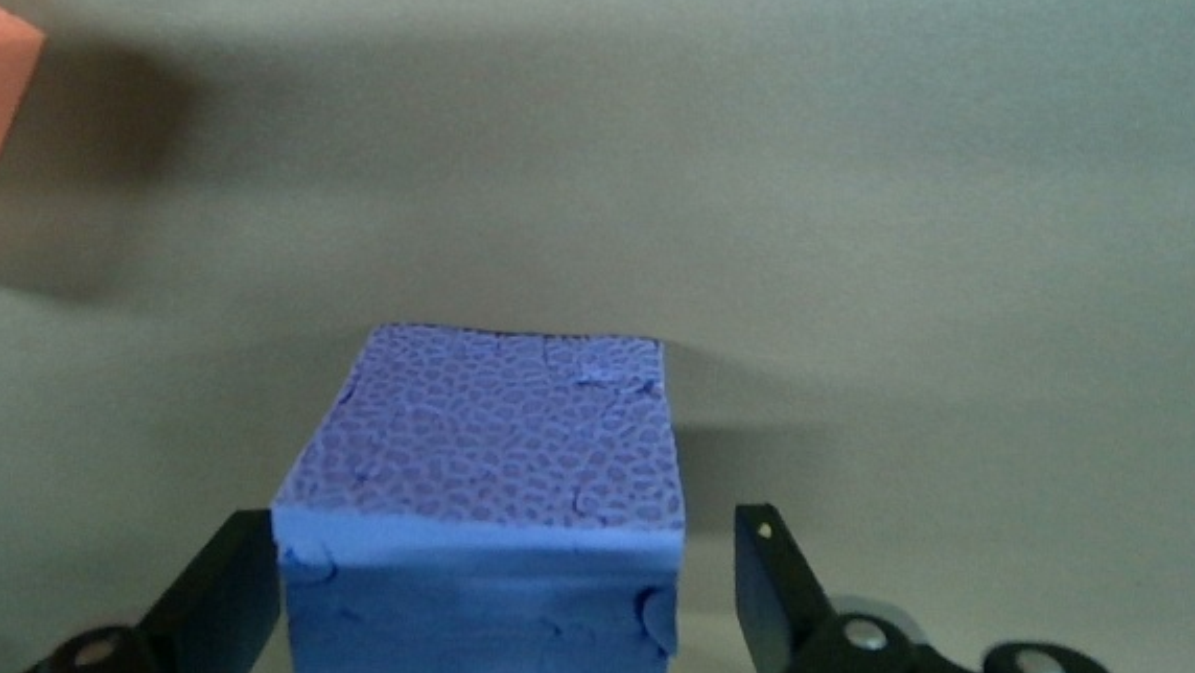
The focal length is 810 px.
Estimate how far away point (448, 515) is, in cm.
11.7
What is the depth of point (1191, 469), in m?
0.17
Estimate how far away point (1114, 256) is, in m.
0.16
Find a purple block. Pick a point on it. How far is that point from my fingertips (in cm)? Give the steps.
Where the fingertips would meet: pixel (507, 519), depth ~ 16.4 cm
Purple block: pixel (479, 515), depth ~ 11.7 cm
Ahead = object depth - fingertip depth = 11.7 - 16.4 = -4.7 cm
Right of the fingertips ~ -0.1 cm
Down from the fingertips ~ -1.8 cm
Straight-line distance = sqrt(ahead**2 + right**2 + down**2) = sqrt((-4.7)**2 + (-0.1)**2 + (-1.8)**2) = 5.0 cm
